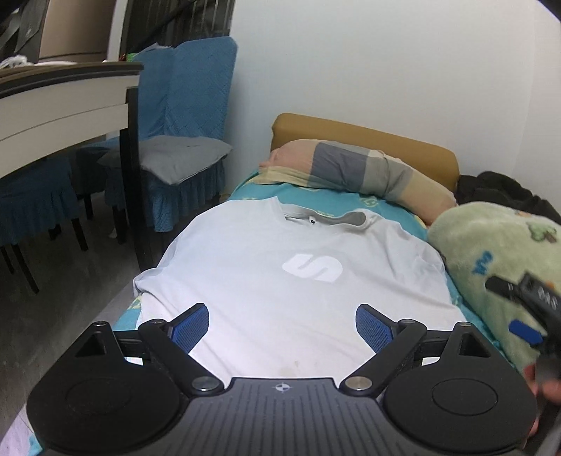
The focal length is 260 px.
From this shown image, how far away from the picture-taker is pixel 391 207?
747mm

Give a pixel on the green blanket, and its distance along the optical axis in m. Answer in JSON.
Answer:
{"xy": [498, 253], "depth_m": 0.363}

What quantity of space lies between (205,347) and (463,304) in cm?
48.5

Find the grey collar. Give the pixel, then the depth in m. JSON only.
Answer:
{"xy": [326, 219], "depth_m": 0.568}

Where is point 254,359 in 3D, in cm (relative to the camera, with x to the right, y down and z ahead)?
(-3.2, 13.1, 28.2)

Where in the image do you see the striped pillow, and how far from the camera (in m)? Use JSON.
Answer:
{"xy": [354, 172], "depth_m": 0.755}

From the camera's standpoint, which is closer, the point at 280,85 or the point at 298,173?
the point at 298,173

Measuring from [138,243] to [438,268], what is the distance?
93.0 centimetres

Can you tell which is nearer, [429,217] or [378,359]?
[378,359]

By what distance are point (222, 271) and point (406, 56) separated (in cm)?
117.3

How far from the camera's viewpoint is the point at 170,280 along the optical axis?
381 mm

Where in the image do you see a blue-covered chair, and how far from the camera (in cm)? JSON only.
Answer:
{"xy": [197, 96], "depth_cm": 98.5}

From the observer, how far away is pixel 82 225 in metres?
1.135

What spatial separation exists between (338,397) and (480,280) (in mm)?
493

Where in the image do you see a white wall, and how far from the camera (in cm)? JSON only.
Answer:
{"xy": [386, 63], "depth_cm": 88.8}

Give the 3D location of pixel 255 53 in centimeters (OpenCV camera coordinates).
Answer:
(-13.0, -92.5, 101.0)

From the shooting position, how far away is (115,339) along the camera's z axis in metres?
0.074

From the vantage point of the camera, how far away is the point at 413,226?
657 millimetres

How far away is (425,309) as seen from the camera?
0.362 metres

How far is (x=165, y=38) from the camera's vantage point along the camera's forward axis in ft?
3.574

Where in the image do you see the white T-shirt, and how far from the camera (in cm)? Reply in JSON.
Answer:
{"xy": [291, 281], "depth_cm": 40.5}

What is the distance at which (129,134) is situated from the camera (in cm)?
62.8

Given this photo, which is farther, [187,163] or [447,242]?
[187,163]
